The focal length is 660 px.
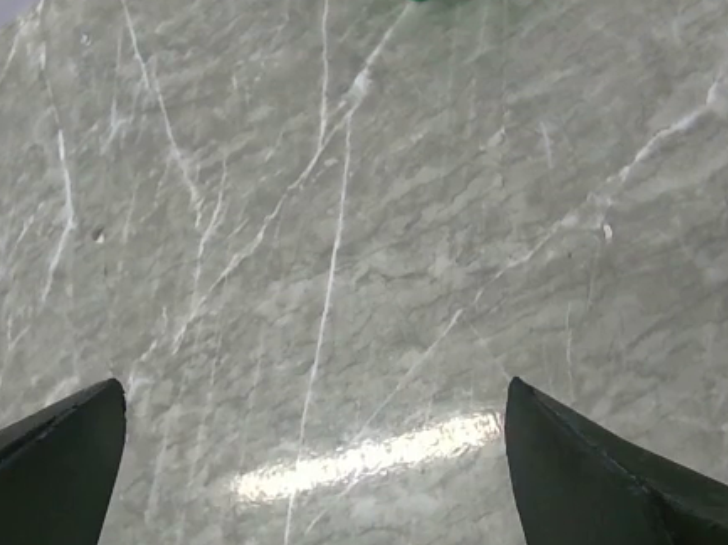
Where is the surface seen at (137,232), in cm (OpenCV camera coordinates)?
(-16.9, -2.9, 48.6)

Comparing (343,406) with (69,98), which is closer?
(343,406)

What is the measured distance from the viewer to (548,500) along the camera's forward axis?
0.117 metres

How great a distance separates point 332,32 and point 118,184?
20.1 centimetres

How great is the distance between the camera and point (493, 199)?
14.56 inches

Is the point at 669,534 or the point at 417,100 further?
the point at 417,100

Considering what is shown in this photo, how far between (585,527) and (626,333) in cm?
23.8

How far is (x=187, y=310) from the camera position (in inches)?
17.49

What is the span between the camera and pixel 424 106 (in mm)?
406

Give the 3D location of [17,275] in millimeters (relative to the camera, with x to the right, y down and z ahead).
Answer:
(-289, 2, 537)

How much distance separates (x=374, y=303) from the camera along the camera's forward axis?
0.383 metres

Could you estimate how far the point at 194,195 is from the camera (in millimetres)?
470

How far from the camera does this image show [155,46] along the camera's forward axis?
536 mm

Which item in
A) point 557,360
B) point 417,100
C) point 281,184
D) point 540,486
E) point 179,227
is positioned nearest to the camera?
point 540,486

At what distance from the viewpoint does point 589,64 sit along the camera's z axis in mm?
369

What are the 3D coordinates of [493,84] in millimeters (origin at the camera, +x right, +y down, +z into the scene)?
(74, -107, 391)

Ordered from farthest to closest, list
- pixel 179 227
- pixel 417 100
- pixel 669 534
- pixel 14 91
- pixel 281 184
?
pixel 14 91, pixel 179 227, pixel 281 184, pixel 417 100, pixel 669 534

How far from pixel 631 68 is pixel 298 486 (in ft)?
0.952

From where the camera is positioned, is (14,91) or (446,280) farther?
(14,91)

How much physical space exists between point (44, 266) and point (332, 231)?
265 millimetres

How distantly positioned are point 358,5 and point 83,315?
0.976 ft

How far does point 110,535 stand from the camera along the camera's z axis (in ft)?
1.376

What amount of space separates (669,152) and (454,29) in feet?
0.497
